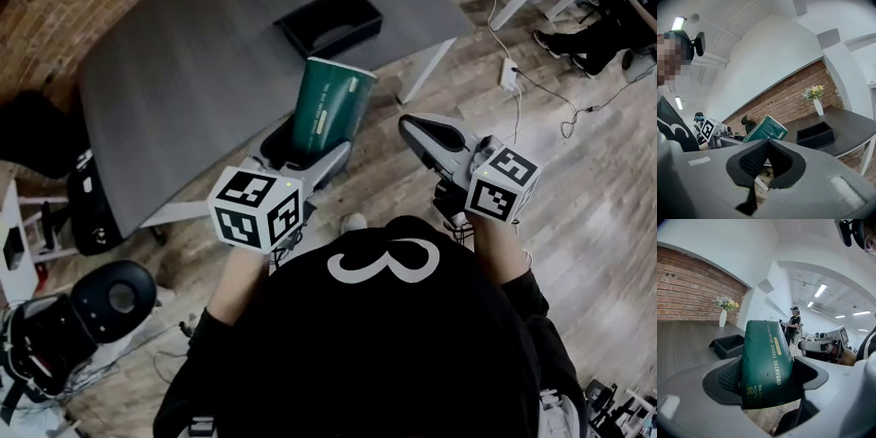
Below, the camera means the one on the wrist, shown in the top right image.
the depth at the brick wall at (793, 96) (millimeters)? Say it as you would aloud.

nine hundred forty-one millimetres

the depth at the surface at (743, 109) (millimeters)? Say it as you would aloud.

one thousand five hundred thirty millimetres

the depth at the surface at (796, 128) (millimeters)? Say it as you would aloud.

six hundred seventy-two millimetres

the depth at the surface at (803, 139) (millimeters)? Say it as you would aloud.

two hundred ninety-nine millimetres

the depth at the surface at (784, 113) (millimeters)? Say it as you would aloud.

one thousand sixty millimetres

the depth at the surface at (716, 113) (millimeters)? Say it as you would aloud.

two thousand one hundred ninety-four millimetres

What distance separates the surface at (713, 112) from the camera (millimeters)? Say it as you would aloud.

two thousand three hundred nine millimetres

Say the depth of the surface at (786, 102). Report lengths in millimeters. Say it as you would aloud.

one thousand eleven millimetres

